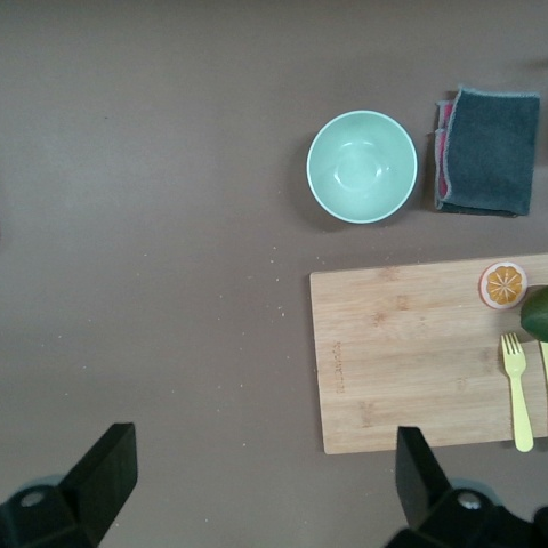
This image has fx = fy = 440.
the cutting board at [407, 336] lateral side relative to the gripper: right
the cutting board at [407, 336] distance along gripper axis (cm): 37
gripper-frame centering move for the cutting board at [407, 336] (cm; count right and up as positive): 15, -6
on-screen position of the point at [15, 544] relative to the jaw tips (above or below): below
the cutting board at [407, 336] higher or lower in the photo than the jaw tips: higher
